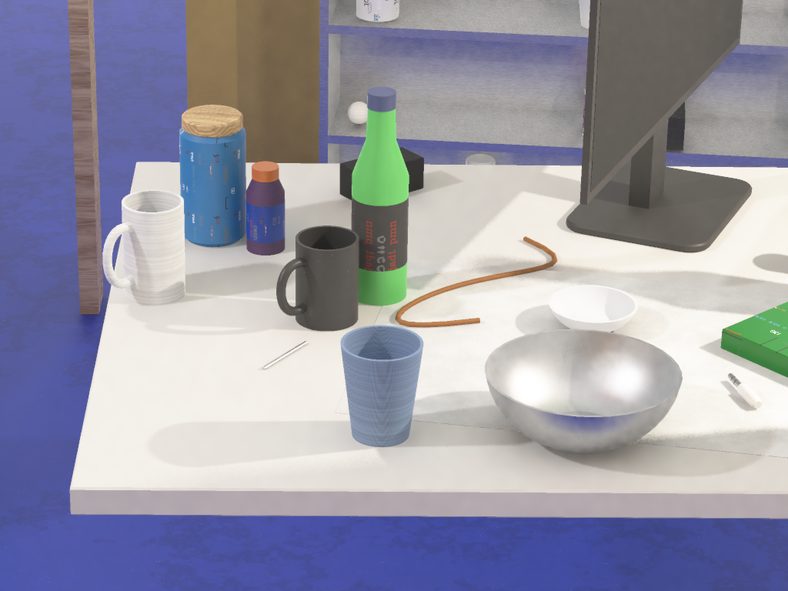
- What distance separates the bottle @ [265, 210] from the camera in m?
= 2.76
- What distance separates the surface at [599, 562] from the camera in m?
= 3.52
- What distance separates the bowl @ [582, 388] from the camera in m?
= 2.46
- What distance separates the surface at [409, 142] from the camera in m?
= 4.39
- What distance separates the surface at [177, 247] from the camera in m?
= 2.65
- What distance separates the surface at [387, 175] from the camera in m?
= 2.61
- What's the distance from my viewpoint to the surface at [542, 191] in m?
= 2.97
- Along the viewing direction, how far away is the surface at [749, 466] in m?
= 2.36
